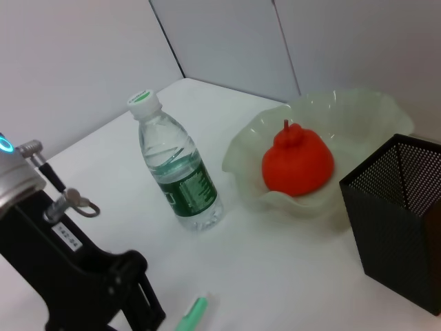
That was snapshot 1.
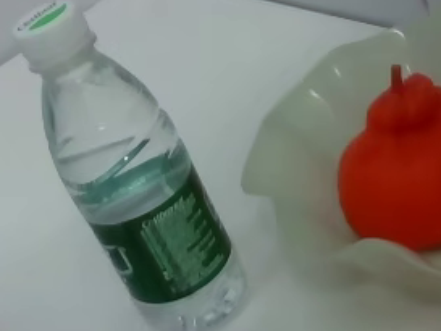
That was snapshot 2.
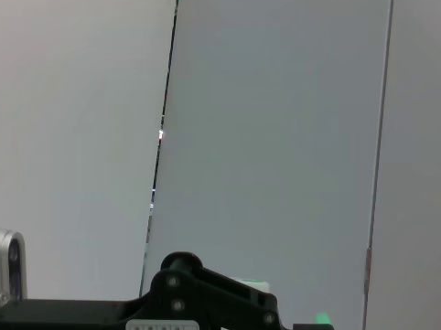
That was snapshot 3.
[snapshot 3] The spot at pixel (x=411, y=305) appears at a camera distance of 53.1 centimeters.
